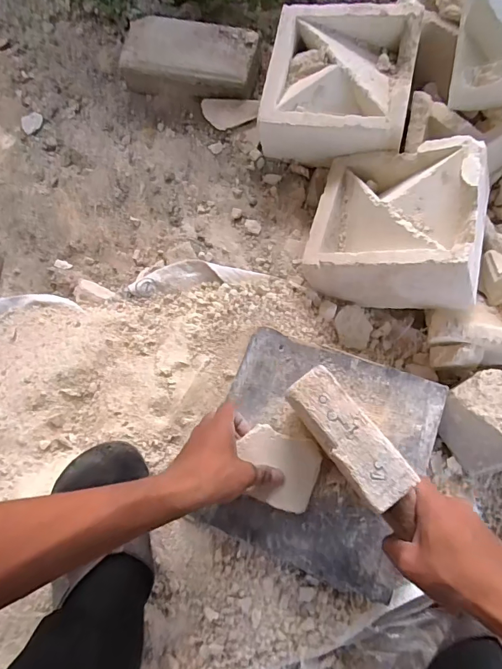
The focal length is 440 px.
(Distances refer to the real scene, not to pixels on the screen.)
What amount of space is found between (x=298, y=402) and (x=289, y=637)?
287 mm

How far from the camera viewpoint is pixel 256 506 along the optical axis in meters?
0.495

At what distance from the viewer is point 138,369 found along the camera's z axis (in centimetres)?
55.8

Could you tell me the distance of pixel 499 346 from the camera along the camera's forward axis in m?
0.529

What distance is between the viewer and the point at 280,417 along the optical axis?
52.8 cm

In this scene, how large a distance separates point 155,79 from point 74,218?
0.882ft

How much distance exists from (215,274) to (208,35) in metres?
0.396

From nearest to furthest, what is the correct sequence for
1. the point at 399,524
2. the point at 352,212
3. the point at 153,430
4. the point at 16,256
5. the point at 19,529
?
the point at 19,529, the point at 399,524, the point at 153,430, the point at 352,212, the point at 16,256

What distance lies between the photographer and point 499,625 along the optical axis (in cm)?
32.6

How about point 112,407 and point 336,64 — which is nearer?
point 112,407

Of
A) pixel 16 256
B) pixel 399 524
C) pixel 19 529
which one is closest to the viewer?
pixel 19 529

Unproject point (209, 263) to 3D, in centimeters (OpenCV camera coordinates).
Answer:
(-5.9, -10.0, 62.1)

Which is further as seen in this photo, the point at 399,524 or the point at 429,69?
the point at 429,69

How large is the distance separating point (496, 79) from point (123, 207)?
1.758 ft

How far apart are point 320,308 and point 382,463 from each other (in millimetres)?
257

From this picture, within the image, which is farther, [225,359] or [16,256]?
[16,256]

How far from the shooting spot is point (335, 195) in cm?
61.5

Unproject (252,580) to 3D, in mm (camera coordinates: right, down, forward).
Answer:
(2, 279, 500)

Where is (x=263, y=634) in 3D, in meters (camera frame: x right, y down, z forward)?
(0.014, 0.339, 0.499)

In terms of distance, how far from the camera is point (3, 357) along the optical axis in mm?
616

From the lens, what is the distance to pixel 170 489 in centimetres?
36.4

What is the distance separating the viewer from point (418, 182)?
1.826ft

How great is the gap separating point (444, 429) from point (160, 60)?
68.5 centimetres
